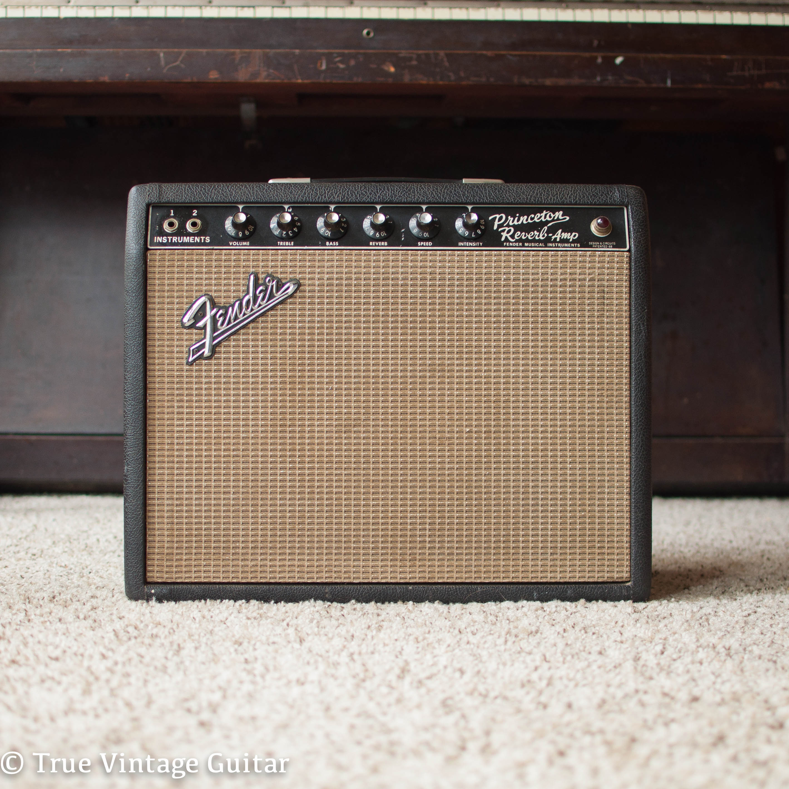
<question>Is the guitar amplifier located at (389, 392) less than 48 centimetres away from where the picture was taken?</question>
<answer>no</answer>
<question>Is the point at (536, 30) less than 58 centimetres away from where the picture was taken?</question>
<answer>no</answer>
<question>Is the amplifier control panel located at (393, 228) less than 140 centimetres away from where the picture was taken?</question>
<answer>yes</answer>
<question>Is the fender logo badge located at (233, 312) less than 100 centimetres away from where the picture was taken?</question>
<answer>yes</answer>
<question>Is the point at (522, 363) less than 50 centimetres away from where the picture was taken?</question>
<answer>no</answer>
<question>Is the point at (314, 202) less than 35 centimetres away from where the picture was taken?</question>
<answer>no</answer>
